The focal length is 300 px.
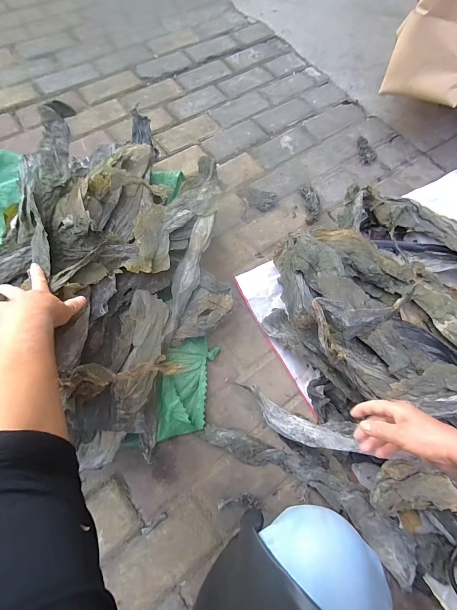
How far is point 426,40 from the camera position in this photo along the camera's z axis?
0.730 meters

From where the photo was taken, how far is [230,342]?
67.0 cm

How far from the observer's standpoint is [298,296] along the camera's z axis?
567 millimetres

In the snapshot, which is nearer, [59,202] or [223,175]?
[59,202]

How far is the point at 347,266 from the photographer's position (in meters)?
0.601

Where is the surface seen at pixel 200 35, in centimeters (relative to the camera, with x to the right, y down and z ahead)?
(-10.1, -98.1, 109.7)

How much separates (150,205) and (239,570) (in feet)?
1.994

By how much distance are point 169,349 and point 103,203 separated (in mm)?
325

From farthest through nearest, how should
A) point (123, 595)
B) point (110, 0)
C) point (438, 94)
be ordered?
point (110, 0) > point (438, 94) > point (123, 595)

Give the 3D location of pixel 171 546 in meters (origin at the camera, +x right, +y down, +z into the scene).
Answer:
(-0.101, 0.426, 0.513)

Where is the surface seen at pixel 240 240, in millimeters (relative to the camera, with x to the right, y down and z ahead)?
(31, -166, 773)

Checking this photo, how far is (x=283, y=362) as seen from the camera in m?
0.651

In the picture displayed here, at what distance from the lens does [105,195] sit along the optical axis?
1.862ft

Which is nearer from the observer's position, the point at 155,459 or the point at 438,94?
the point at 155,459

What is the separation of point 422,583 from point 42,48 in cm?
175.9

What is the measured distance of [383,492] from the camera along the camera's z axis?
0.483 meters

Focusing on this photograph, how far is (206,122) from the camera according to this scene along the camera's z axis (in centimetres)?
93.6

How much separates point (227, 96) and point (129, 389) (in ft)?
3.206

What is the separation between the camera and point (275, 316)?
65.9 centimetres

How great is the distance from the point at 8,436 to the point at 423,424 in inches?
17.30

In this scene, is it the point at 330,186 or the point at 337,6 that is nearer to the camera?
the point at 330,186

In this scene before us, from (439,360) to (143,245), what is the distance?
1.985 ft

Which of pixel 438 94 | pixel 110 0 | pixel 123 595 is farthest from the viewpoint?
pixel 110 0
